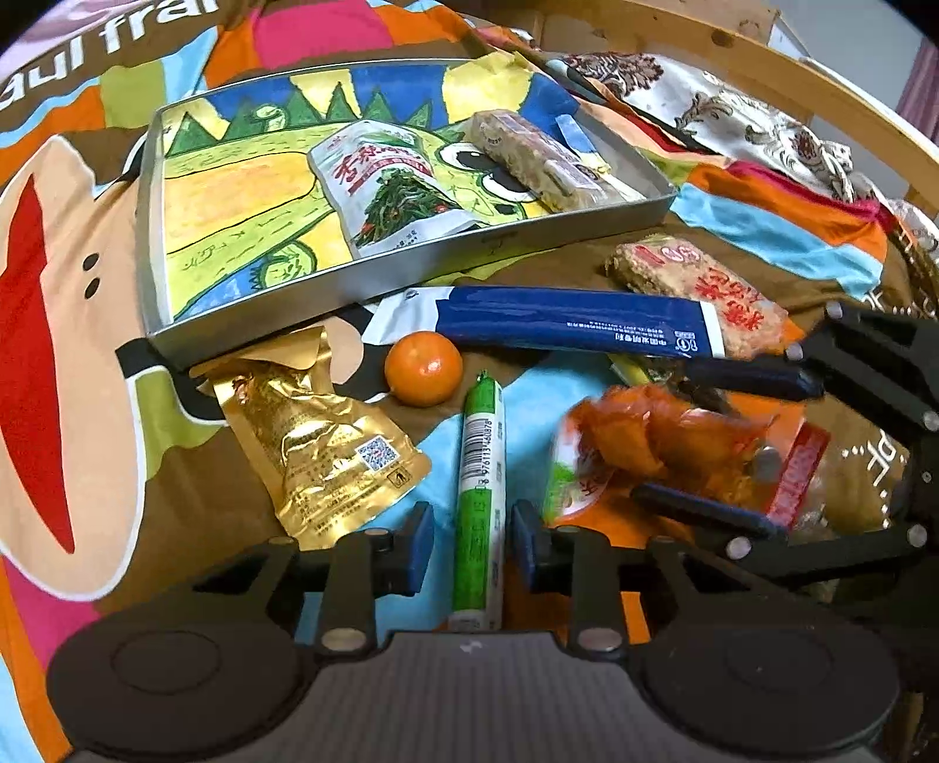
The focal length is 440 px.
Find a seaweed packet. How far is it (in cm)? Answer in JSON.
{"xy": [387, 181], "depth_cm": 21.9}
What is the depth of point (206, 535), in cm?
13.5
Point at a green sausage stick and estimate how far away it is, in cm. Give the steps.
Pixel: (480, 498)
Edge pixels: (457, 501), (505, 504)
Size in the image = sqrt((505 - 457)^2 + (504 - 501)^2) = 48 px
Actual size: about 1.6 cm
Distance = focal length * actual size / size in the image = 440 * 1.6 / 48 = 14.7 cm
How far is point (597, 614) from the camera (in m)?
0.067
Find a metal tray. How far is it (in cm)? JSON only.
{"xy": [411, 266], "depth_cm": 20.8}
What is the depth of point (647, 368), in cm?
18.3
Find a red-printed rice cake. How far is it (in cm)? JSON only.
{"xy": [698, 288], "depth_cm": 20.8}
